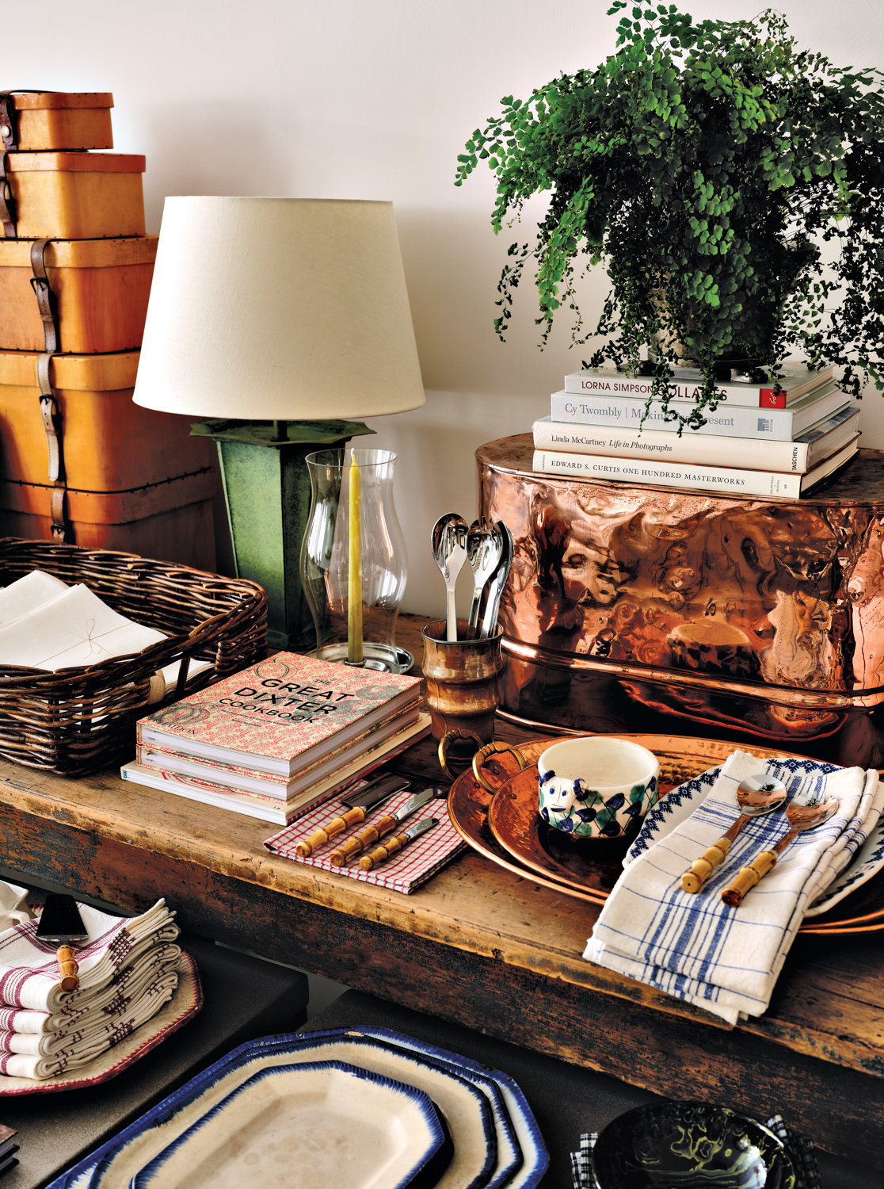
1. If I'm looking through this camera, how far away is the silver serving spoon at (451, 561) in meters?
1.59
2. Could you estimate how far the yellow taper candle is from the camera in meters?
1.71
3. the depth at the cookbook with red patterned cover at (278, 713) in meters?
1.54
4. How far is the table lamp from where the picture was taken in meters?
1.67
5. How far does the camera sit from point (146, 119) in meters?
2.14
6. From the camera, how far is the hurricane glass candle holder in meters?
1.73
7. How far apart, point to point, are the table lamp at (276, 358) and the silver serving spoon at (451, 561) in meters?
0.30
